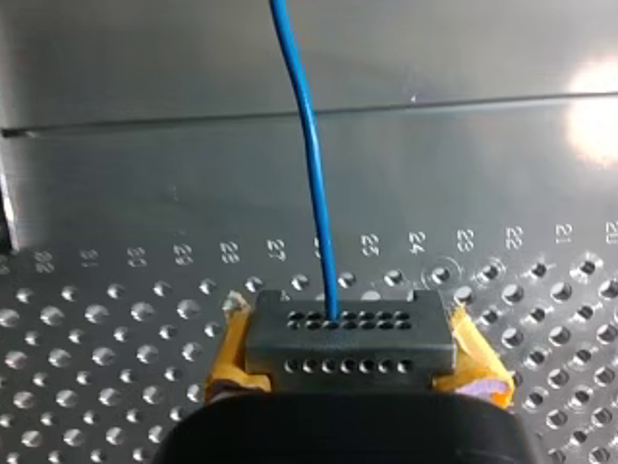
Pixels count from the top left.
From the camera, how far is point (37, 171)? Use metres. 0.249
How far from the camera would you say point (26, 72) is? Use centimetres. 24.0
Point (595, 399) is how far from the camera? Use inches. 9.9
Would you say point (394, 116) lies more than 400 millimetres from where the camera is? No.
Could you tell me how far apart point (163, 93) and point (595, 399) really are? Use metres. 0.226
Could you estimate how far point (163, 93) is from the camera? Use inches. 9.3
